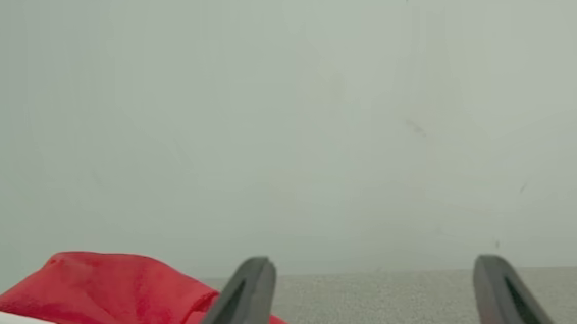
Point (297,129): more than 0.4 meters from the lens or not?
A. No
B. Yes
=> B
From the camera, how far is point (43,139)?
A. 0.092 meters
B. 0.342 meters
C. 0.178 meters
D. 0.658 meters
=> D
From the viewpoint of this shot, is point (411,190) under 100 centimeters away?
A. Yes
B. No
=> A
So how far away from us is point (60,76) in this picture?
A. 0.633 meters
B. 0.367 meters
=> A
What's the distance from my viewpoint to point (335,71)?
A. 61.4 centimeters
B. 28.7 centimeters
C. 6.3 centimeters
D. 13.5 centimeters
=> A
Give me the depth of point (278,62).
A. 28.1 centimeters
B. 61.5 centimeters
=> B
